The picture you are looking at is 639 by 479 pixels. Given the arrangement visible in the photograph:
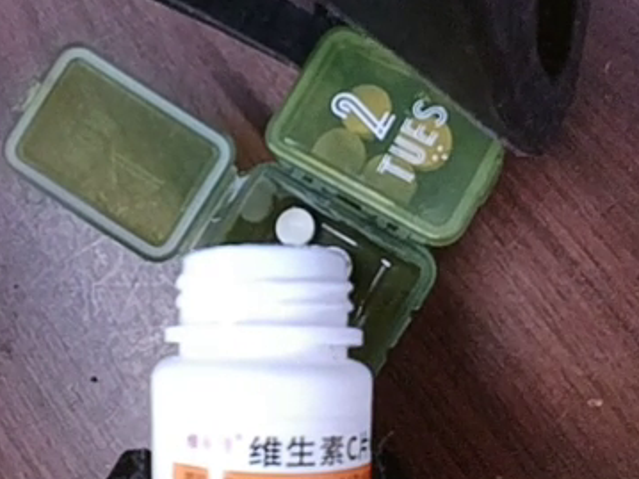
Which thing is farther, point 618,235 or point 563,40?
point 618,235

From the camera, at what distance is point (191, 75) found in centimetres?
14.0

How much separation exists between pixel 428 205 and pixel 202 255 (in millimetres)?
38

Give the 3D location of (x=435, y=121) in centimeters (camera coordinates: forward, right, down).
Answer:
(10.1, 2.0, -2.0)

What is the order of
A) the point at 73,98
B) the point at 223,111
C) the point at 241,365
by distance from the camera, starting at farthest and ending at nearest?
the point at 223,111, the point at 73,98, the point at 241,365

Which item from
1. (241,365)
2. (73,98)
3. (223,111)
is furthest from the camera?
(223,111)

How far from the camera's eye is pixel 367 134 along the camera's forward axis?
0.336 ft

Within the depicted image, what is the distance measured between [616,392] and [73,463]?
0.407ft

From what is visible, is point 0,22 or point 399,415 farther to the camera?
point 0,22

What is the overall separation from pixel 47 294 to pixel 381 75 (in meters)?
0.097

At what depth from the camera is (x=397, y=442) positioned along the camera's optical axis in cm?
12.1

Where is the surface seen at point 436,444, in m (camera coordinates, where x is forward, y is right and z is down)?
(0.119, 0.025, 0.042)

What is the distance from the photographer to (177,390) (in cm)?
8.2

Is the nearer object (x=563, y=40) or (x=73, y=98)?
(x=563, y=40)

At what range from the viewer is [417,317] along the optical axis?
123mm

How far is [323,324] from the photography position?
0.275ft

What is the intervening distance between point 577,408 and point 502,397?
0.016 metres

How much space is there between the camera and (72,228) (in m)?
0.141

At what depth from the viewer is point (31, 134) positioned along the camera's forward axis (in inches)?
4.05

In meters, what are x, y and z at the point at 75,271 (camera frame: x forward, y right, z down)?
(0.139, -0.059, 0.009)

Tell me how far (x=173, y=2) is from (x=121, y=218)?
4.2 centimetres

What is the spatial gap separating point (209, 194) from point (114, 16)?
7.0 cm

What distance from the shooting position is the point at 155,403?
0.279 feet
